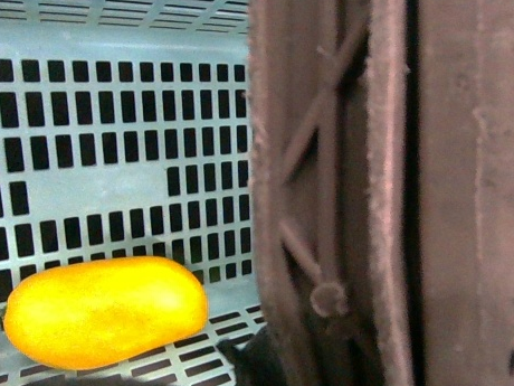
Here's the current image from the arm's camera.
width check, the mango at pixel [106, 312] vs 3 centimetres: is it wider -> yes
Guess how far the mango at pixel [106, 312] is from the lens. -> That's 256 millimetres.
